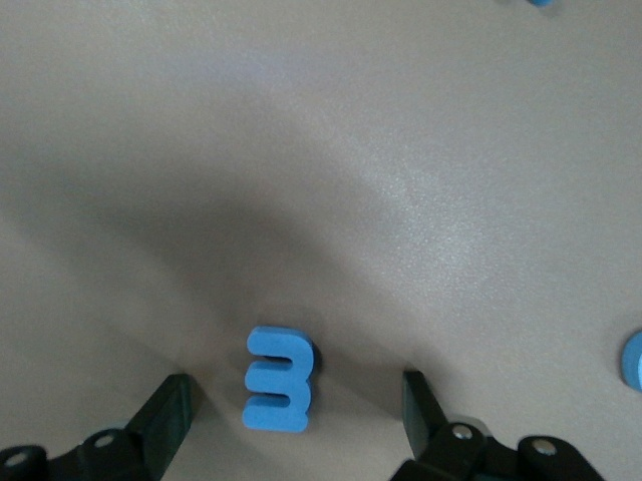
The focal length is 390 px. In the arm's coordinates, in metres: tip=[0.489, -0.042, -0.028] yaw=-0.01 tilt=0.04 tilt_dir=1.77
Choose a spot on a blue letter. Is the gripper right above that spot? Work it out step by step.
Blue letter: at (279, 380)
Going straight down, the gripper lands at: (297, 383)
Error right in the picture ~ -0.004 m
Error up in the picture ~ 0.013 m
Picture right, in the arm's axes = (cos(yaw), sin(yaw)) = (cos(-0.01), sin(-0.01)) = (1.000, -0.010)
Picture up, in the arm's axes = (-sin(yaw), cos(yaw)) = (0.010, 1.000)
Move = error right * picture right + error up * picture up = -0.004 * (1.000, -0.010) + 0.013 * (0.010, 1.000) = (-0.004, 0.013) m
Target = tip + move = (0.489, -0.042) + (-0.004, 0.013) = (0.485, -0.029) m
Distance to move = sqrt((-0.004)**2 + 0.013**2) = 0.014 m
Lined up (within 0.02 m)? 0.014 < 0.02, so yes
